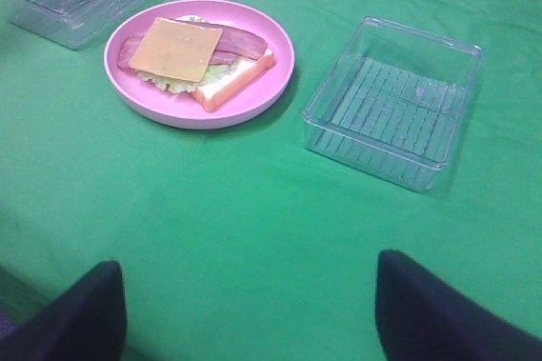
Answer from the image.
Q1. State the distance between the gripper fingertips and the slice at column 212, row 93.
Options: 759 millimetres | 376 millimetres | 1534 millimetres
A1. 376 millimetres

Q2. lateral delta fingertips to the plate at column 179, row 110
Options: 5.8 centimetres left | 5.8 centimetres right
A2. 5.8 centimetres left

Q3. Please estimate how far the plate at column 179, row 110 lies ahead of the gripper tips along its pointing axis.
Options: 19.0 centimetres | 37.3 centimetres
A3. 37.3 centimetres

